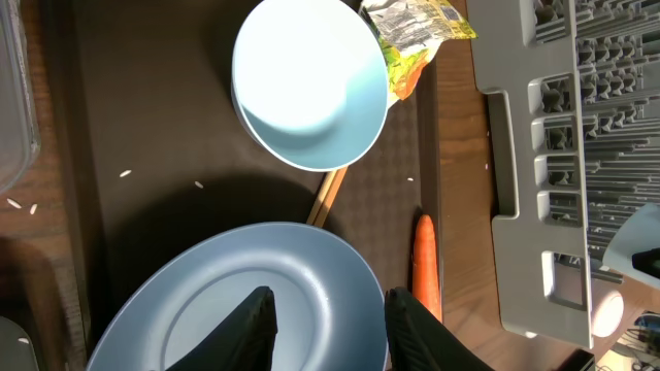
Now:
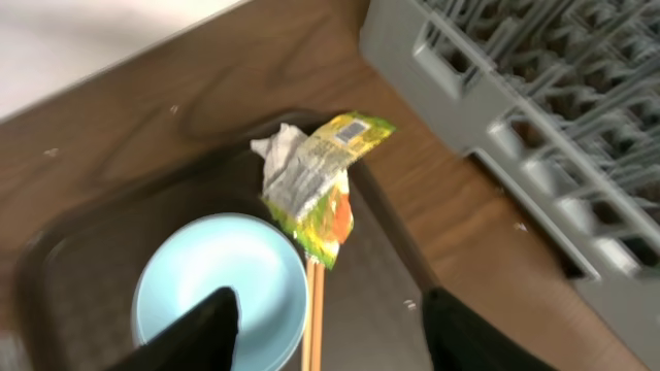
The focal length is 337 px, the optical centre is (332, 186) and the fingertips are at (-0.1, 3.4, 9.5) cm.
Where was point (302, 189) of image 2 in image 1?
[408, 32]
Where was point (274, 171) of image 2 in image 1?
[372, 4]
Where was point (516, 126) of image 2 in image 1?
[543, 91]
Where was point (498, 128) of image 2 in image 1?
[535, 84]
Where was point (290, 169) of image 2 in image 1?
[393, 10]
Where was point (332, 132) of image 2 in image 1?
[437, 4]
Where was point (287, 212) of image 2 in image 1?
[390, 43]
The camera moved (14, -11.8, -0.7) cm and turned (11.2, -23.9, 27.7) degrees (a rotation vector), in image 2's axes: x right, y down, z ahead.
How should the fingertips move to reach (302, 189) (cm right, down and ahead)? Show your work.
Match in image 1: (408, 32)
Lens distortion: small
With the camera's turn undone = (408, 32) rotated by (-11.2, 23.9, -27.7) degrees = (484, 36)
Parallax in x = 484 - 302 = 182 px
Pixels from centre = 484 - 332 = 152 px
Depth = (focal length · move right - pixels from centre · move ahead) / parallax = (337 · 14 - 152 · (-0.7)) / 182 = (4718 - (-106.4)) / 182 = 4824.4 / 182 = 26.5 cm
Right of the camera = (x - centre x) · depth / focal length = (302 - 332) · 26.5 / 337 = -2.4 cm
Down from the camera = (y - centre y) · depth / focal length = (189 - 186) · 26.5 / 337 = 0.2 cm
From the fingertips = (right, down, depth) - fingertips = (-2.4, 0.2, 26.5) - (-0.1, 3.4, 9.5) = (-2.3, -3.2, 17.0) cm
Between the fingers? no
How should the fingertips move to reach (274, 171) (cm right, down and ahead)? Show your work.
Match in image 1: (372, 4)
Lens distortion: small
With the camera's turn undone = (372, 4) rotated by (-11.2, 23.9, -27.7) degrees = (435, 38)
Parallax in x = 435 - 274 = 161 px
Pixels from centre = 435 - 332 = 103 px
Depth = (focal length · move right - pixels from centre · move ahead) / parallax = (337 · 14 - 103 · (-0.7)) / 161 = (4718 - (-72.1)) / 161 = 4790.1 / 161 = 29.8 cm
Right of the camera = (x - centre x) · depth / focal length = (274 - 332) · 29.8 / 337 = -5.1 cm
Down from the camera = (y - centre y) · depth / focal length = (171 - 186) · 29.8 / 337 = -1.3 cm
From the fingertips = (right, down, depth) - fingertips = (-5.1, -1.3, 29.8) - (-0.1, 3.4, 9.5) = (-5.0, -4.7, 20.3) cm
Between the fingers? no
